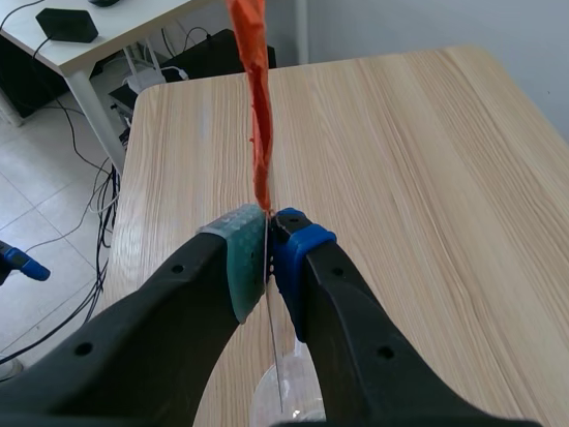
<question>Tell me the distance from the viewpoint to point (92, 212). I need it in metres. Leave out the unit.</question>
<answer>1.567</answer>
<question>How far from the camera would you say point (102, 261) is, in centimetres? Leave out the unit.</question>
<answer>142.1</answer>
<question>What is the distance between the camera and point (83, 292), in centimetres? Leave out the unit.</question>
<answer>135.4</answer>
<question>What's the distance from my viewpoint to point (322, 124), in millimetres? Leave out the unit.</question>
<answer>601</answer>
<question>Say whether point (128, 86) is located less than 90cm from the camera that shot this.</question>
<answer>no</answer>
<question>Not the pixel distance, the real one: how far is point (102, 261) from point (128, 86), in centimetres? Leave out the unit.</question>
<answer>61.1</answer>
